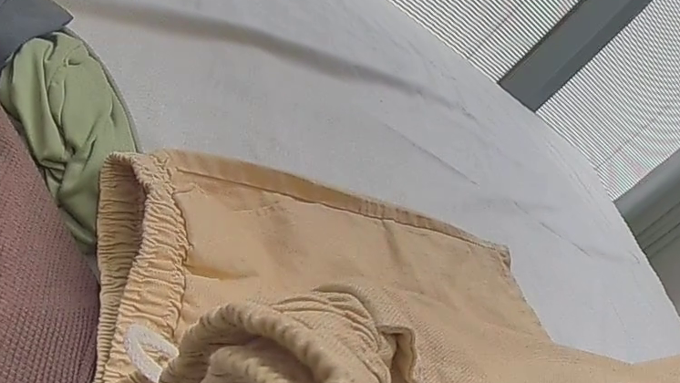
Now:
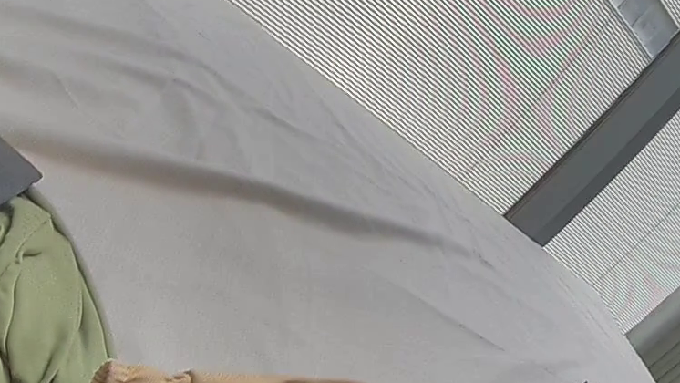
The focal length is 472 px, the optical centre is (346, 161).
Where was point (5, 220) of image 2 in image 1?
[52, 42]
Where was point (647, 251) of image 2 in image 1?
[638, 120]
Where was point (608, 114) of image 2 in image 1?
out of view
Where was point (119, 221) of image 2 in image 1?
[134, 55]
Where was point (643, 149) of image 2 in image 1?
[635, 19]
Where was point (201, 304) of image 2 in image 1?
[203, 116]
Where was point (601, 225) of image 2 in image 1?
[592, 93]
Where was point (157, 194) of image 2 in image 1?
[163, 37]
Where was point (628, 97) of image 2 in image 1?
out of view
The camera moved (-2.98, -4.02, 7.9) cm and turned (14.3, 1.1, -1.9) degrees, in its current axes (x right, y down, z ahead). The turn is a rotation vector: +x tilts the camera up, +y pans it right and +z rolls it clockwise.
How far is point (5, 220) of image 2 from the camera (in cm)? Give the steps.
Same point in image 1: (52, 42)
Lens distortion: too large to triangulate
Depth ≈ 18.2 cm
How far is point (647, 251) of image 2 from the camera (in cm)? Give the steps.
Same point in image 1: (638, 120)
Lens distortion: too large to triangulate
Depth ≈ 151.2 cm
